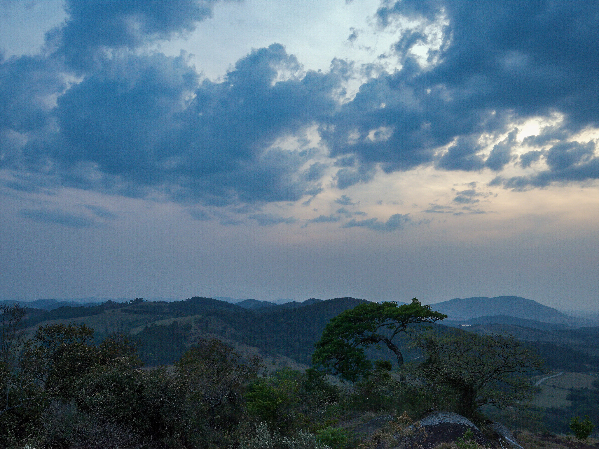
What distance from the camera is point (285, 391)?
1617 cm

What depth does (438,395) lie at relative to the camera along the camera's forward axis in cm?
1631

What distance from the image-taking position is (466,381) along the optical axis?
590 inches

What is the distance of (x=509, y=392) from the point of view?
1510cm

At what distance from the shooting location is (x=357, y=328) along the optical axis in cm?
2639

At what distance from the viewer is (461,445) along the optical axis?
9.87 meters

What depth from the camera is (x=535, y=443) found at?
16928mm

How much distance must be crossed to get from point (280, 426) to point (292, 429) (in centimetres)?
61

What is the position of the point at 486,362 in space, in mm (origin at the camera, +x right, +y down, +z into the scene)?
(8198, 6082, 14852)

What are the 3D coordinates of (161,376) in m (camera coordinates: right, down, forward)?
(-6.44, 7.14, 15.62)

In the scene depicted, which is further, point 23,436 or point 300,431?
point 23,436

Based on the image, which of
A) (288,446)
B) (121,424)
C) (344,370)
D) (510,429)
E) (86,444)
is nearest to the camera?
(288,446)

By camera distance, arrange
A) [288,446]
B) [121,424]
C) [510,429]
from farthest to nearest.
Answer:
[510,429]
[121,424]
[288,446]

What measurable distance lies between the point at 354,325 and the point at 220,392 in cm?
1189

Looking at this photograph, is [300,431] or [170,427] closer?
[300,431]

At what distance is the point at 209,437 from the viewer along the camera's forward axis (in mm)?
15515

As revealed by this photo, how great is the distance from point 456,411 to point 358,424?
485 centimetres

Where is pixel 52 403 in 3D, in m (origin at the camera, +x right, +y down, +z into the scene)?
(-9.72, 7.09, 13.09)

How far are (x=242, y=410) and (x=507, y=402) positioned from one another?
12886 millimetres

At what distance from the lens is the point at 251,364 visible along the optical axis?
24.1 m

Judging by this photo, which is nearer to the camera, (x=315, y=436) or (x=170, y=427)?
(x=315, y=436)

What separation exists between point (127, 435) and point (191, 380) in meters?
3.92

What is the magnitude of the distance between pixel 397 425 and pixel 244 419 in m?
8.61
